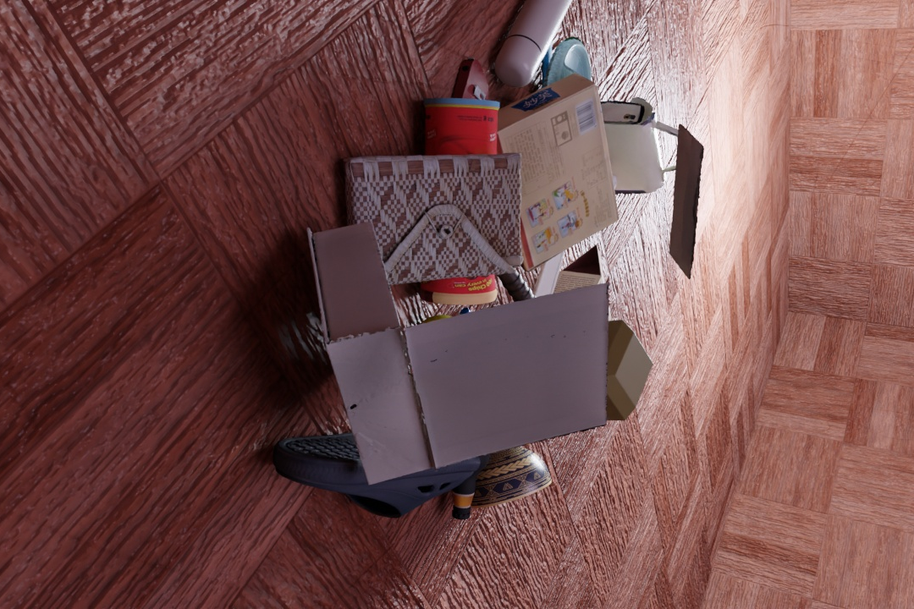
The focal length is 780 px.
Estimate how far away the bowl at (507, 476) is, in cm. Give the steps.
Edges: (473, 497), (551, 476)
True size parallel to the image plane: about 10.6 cm
Size in the image = sqrt((551 - 473)^2 + (497 - 476)^2) = 81 px
Distance = focal length * true size / size in the image = 780 * 10.6 / 81 = 102.1 cm
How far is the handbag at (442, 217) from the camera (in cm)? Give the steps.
Edges: (349, 218), (520, 218)
True size parallel to the image plane: about 16.9 cm
Size in the image = 520 - 349 = 171 px
Distance = focal length * true size / size in the image = 780 * 16.9 / 171 = 77.1 cm
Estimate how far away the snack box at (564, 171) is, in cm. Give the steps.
Edges: (543, 88), (573, 245)
True size parallel to the image plane: about 20.3 cm
Size in the image = sqrt((573 - 543)^2 + (245 - 88)^2) = 160 px
Distance = focal length * true size / size in the image = 780 * 20.3 / 160 = 99.0 cm
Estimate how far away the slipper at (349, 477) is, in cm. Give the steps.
Edges: (272, 458), (474, 492)
True size parallel to the image plane: about 20.4 cm
Size in the image = sqrt((474 - 272)^2 + (492 - 458)^2) = 205 px
Distance = focal length * true size / size in the image = 780 * 20.4 / 205 = 77.6 cm
